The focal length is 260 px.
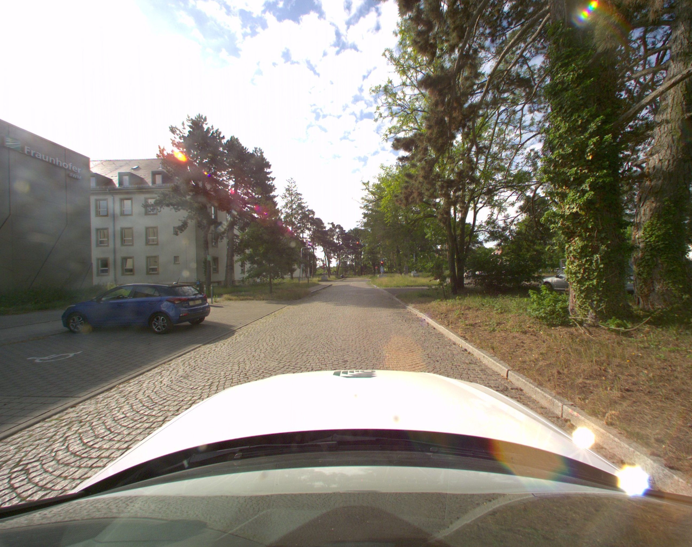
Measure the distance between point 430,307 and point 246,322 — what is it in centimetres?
676

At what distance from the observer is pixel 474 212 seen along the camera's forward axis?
15.4m

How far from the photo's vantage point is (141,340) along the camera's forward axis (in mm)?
6910

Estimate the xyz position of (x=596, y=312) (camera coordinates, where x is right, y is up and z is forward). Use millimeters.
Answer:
(4462, -717, 4709)

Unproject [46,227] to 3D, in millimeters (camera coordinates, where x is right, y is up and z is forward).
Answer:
(-18547, 2648, 15799)

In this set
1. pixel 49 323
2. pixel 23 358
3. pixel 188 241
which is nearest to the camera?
pixel 23 358

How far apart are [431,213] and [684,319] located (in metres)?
11.1

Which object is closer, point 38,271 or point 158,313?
point 158,313

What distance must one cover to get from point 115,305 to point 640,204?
14.1 meters

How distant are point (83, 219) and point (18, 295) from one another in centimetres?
698

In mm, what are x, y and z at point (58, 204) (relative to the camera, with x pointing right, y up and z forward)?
(-18626, 4221, 16513)

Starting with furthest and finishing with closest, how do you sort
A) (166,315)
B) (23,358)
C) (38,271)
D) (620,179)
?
(38,271)
(166,315)
(23,358)
(620,179)

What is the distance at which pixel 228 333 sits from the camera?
7743 mm

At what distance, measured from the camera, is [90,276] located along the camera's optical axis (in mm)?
18204

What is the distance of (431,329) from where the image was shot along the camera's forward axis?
22.8ft

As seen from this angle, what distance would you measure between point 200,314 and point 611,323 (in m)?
10.1

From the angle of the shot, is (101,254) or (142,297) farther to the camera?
(101,254)

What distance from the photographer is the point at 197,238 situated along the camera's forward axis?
3079cm

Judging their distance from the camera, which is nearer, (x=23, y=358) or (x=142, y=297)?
(x=23, y=358)

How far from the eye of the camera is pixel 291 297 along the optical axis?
17552 millimetres

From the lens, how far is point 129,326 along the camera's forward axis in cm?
768

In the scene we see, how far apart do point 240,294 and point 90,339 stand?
13.2 meters

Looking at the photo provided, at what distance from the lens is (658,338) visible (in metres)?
3.89
